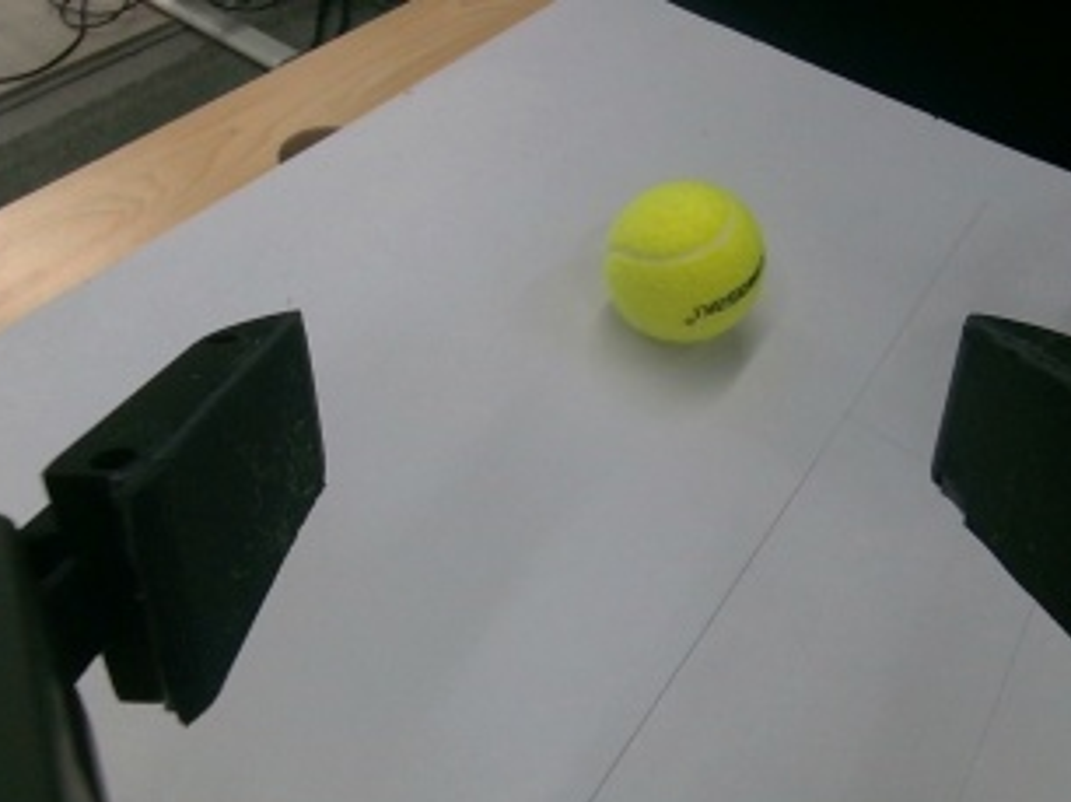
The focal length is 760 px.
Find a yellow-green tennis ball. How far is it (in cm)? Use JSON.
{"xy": [687, 253], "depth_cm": 28.8}
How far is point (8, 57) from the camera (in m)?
1.583
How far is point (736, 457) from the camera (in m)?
0.303
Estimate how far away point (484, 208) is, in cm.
37.8
